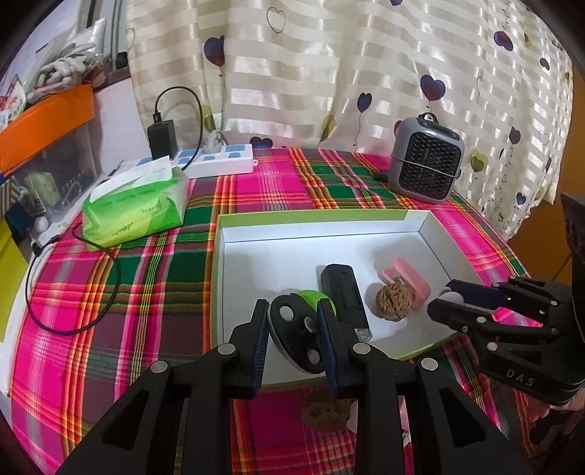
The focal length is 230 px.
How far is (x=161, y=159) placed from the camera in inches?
8.28

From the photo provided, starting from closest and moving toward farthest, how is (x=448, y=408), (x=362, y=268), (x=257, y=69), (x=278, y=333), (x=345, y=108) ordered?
(x=448, y=408) < (x=278, y=333) < (x=362, y=268) < (x=257, y=69) < (x=345, y=108)

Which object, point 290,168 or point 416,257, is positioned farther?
point 290,168

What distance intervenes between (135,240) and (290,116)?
13.55 inches

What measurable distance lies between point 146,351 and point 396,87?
56.7cm

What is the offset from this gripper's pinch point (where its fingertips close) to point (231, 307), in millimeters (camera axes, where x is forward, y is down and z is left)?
(39, 12, 48)

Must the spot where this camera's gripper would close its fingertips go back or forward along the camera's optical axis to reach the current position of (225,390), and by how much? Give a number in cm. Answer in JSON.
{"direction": "back", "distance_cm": 7.1}

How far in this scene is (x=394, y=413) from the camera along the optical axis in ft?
0.143

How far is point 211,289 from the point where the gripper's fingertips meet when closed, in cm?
5.4

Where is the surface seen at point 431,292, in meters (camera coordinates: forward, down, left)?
(0.193, 0.045, -0.141)

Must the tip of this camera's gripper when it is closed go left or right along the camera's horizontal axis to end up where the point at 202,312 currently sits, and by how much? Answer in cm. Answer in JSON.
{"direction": "left", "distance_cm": 7.1}

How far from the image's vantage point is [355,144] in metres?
0.450

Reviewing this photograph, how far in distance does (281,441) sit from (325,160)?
0.423 meters

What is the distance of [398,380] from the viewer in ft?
0.197

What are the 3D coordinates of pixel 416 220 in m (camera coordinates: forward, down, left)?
(0.243, -0.033, -0.152)

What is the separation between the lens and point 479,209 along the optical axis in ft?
1.901

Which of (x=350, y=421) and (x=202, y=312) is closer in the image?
(x=350, y=421)

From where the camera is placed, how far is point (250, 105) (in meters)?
0.343

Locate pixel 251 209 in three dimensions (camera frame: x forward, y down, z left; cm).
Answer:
(26.7, -4.6, 5.0)

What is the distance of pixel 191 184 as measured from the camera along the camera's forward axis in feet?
1.011

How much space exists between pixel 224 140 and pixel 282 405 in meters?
0.430

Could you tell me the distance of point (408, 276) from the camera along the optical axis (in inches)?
7.02

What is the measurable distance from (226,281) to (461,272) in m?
0.238

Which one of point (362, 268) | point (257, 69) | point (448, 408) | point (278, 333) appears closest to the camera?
point (448, 408)

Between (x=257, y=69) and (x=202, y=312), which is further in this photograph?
(x=257, y=69)

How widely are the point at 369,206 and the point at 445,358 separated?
0.715ft

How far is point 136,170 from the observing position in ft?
0.659
